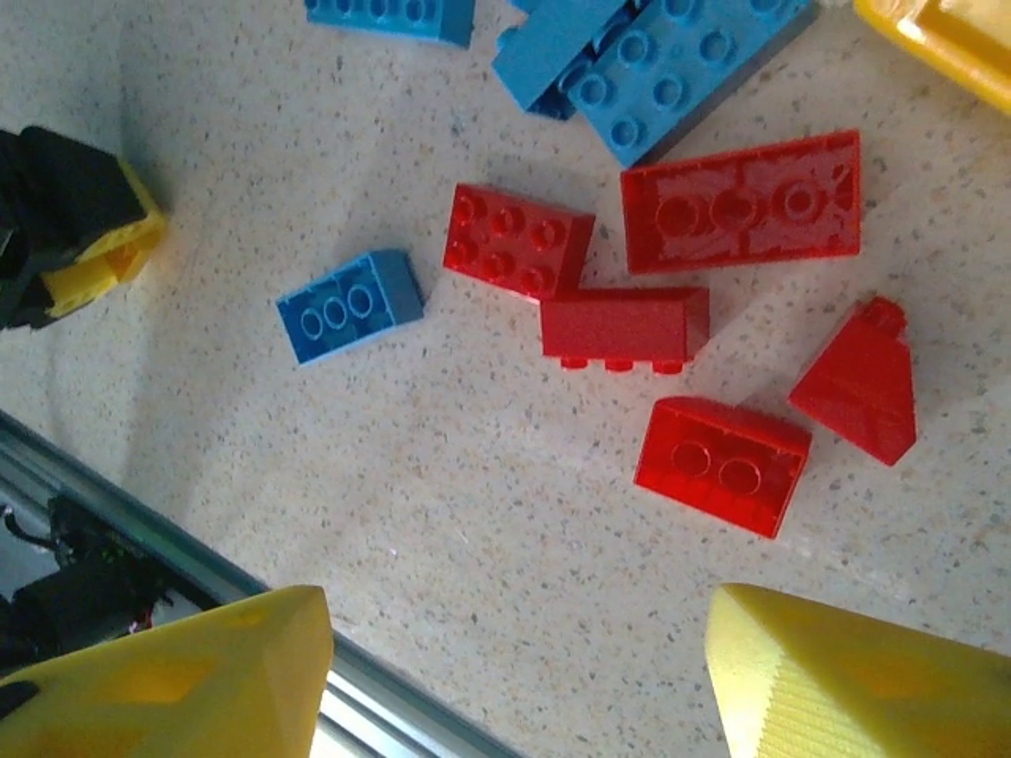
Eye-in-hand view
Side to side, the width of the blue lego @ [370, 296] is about 3 centimeters.
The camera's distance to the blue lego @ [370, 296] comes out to 25 centimeters.
